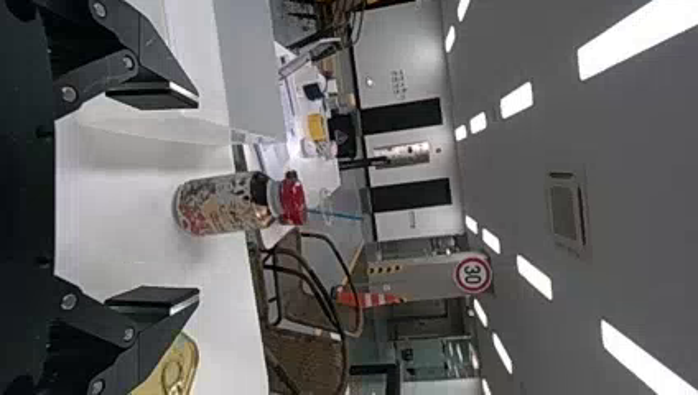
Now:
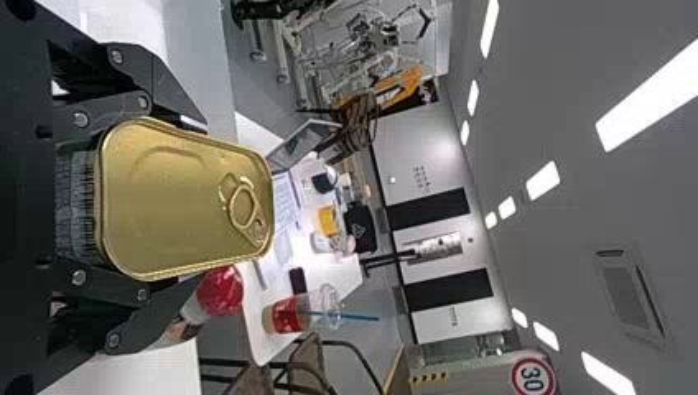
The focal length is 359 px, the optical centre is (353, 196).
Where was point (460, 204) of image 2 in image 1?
[433, 115]
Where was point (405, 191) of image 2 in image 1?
[381, 96]
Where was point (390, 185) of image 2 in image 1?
[367, 87]
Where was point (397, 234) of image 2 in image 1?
[369, 138]
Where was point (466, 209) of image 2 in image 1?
[439, 120]
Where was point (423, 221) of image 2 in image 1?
[396, 128]
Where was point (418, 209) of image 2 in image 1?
[393, 116]
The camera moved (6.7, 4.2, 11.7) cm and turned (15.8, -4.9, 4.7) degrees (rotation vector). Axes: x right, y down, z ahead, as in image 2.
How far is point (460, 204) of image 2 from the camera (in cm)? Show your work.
Match in image 1: (433, 115)
Lens distortion: small
With the camera's turn undone = (433, 115) rotated by (-15.8, 4.9, -4.7) degrees = (461, 207)
Shift in y = 207 - 204 = 3 px, too small to triangulate
Depth by eye ≈ 801.8 cm
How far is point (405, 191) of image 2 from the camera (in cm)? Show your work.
Match in image 1: (381, 96)
Lens distortion: small
With the camera's turn undone = (381, 96) rotated by (-15.8, 4.9, -4.7) degrees = (407, 194)
Shift in y = 194 - 191 = 3 px, too small to triangulate
Depth by eye ≈ 813.7 cm
